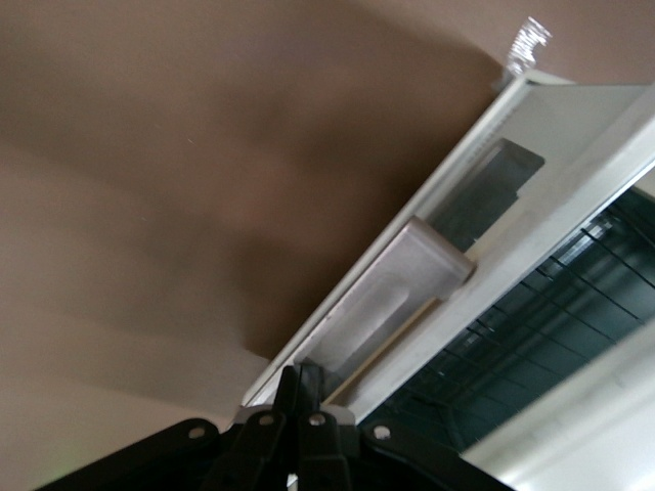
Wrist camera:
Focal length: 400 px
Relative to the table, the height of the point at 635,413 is 209 millimetres.
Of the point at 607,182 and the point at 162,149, the point at 607,182 is higher.
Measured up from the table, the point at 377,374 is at 159 millimetres.
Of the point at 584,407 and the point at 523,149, the point at 523,149 is lower.
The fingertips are 172 millimetres off the table.
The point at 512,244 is 155 millimetres above the table.
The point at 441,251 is 148 millimetres above the table.
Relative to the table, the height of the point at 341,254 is 0 millimetres.
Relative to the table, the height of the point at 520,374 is 89 millimetres.
